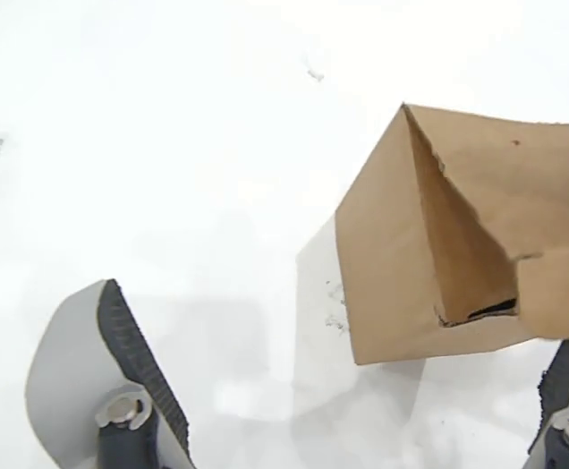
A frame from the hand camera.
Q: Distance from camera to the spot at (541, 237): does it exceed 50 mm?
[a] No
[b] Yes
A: [b] Yes
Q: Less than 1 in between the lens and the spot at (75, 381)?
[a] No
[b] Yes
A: [a] No
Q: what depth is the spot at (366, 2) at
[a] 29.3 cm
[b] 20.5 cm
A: [a] 29.3 cm
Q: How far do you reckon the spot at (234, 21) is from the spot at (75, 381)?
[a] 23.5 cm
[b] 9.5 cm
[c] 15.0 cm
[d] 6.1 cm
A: [a] 23.5 cm
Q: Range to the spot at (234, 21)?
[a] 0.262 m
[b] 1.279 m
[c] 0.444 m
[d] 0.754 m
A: [a] 0.262 m
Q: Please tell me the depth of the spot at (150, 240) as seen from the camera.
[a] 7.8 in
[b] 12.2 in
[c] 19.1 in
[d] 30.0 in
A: [a] 7.8 in
